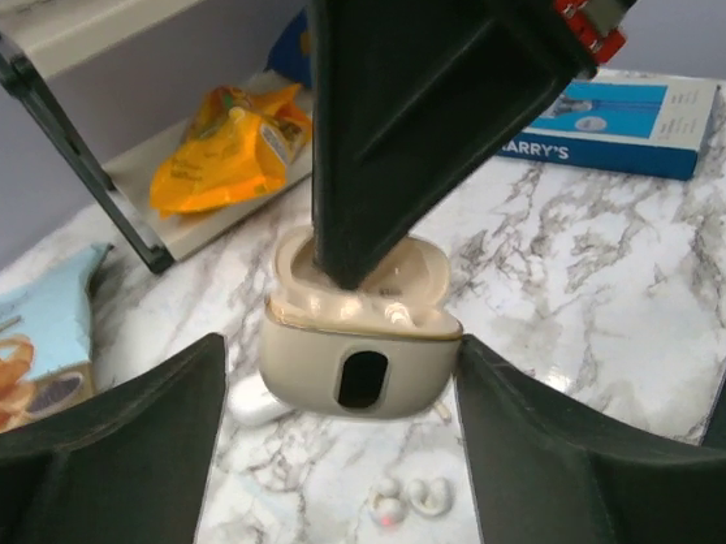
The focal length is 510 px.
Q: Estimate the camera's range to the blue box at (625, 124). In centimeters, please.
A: About 47.7 centimeters
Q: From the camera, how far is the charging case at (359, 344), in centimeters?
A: About 12.3 centimeters
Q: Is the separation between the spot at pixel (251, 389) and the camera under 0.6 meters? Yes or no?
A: Yes
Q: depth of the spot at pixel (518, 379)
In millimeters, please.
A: About 106 millimeters
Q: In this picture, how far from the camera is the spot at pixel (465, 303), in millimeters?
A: About 421 millimeters
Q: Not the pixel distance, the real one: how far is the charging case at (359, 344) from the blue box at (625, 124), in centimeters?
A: About 45.9 centimeters
